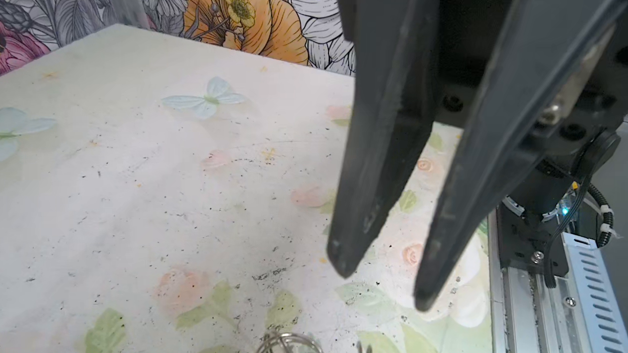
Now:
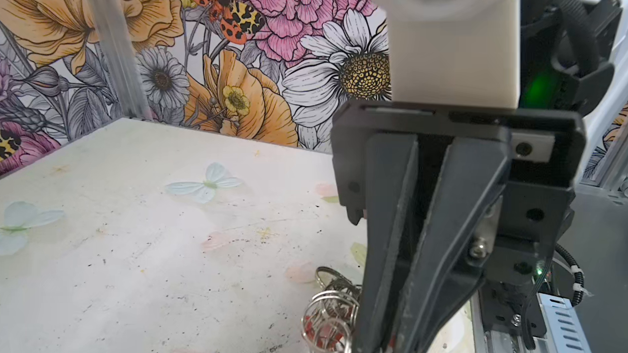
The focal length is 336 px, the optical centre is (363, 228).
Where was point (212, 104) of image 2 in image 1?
[214, 13]
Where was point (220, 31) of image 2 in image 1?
out of view
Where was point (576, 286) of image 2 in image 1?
[604, 227]
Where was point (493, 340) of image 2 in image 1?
[509, 277]
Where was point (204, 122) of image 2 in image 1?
[205, 34]
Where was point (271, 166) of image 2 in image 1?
[278, 84]
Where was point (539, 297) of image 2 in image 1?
[563, 236]
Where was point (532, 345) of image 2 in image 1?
[552, 283]
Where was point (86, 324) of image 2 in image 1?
[82, 236]
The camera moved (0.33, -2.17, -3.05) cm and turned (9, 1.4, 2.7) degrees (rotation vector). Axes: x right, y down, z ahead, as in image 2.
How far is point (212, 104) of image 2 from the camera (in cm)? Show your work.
Match in image 1: (214, 13)
Lens distortion: small, but non-square pixels can throw off triangulation
Depth by eye ~ 74.8 cm
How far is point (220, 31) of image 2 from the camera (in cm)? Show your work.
Match in image 1: out of view, so can't triangulate
Depth by eye ~ 65.7 cm
